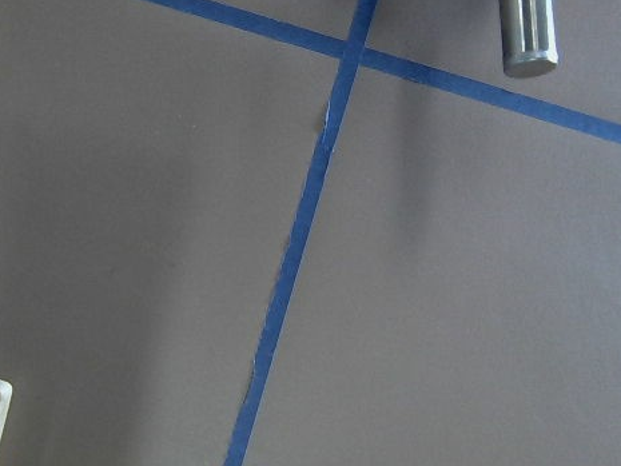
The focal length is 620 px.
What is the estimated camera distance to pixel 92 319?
1.096 feet

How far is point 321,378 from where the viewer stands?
1.144ft

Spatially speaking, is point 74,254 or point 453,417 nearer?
point 74,254

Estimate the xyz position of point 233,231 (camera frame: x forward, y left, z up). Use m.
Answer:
(0.341, 0.043, 0.001)

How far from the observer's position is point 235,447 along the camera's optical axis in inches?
13.56

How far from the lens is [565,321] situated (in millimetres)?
364

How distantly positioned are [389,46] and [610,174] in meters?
0.146

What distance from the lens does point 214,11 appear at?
13.28 inches

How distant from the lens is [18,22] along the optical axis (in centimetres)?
32.6

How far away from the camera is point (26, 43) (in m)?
0.327

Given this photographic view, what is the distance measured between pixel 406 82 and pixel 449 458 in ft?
0.708

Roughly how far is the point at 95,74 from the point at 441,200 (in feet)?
0.667

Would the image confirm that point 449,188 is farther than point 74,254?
Yes

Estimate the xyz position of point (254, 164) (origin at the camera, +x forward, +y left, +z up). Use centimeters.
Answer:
(34.2, 3.1, 3.8)

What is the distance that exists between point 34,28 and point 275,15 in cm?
13.1

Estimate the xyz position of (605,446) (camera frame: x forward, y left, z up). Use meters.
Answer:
(0.368, -0.172, -0.125)

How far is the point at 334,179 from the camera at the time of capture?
347mm

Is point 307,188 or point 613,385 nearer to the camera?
point 307,188

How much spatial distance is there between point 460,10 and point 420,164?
8.8cm

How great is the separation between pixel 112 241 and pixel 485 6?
24.4 centimetres

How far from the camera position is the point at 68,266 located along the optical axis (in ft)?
1.089
